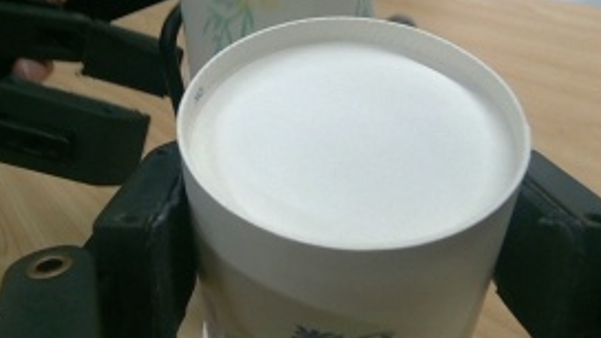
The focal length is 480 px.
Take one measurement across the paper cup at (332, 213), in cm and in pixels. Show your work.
Real size: about 4.5 cm
Opposite edges: (193, 213), (509, 213)
Apparent size = 509 - 193 = 316 px
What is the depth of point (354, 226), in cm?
6.6
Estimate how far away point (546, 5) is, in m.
0.460
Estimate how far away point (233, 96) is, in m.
0.083
